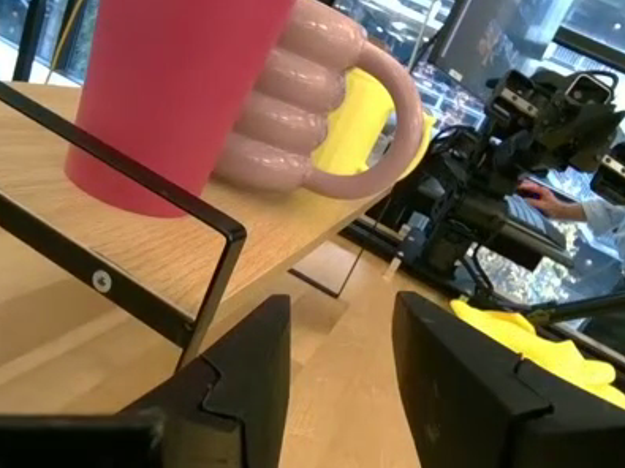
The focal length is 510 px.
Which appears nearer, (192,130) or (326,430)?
(192,130)

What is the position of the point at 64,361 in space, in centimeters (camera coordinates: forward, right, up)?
(32.1, -15.9, -8.2)

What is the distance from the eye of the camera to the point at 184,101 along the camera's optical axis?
0.674 feet

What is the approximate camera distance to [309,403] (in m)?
0.391

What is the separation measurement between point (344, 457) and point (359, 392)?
0.083 m

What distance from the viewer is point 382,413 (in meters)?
0.419

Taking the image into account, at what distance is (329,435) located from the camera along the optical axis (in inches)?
14.45

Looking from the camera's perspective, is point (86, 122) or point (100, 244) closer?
point (100, 244)

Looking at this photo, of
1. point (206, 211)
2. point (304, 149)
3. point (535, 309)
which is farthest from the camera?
point (535, 309)

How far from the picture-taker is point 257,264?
0.215m

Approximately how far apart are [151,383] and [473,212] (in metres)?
0.532

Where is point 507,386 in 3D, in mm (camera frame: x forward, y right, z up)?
(66, 25, -20)

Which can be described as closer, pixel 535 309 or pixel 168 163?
pixel 168 163

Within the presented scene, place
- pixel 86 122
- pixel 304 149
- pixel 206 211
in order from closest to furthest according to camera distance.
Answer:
pixel 206 211
pixel 86 122
pixel 304 149

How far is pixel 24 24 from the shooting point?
7.981ft

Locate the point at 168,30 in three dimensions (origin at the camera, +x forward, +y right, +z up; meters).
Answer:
(0.191, -0.055, 0.077)

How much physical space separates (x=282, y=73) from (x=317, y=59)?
0.020 meters

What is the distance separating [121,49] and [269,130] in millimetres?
88

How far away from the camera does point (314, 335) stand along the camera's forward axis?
1.585 ft

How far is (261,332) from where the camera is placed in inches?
3.41

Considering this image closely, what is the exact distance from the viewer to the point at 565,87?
0.613m

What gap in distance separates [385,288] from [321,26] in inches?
18.34

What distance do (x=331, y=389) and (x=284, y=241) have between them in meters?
0.217
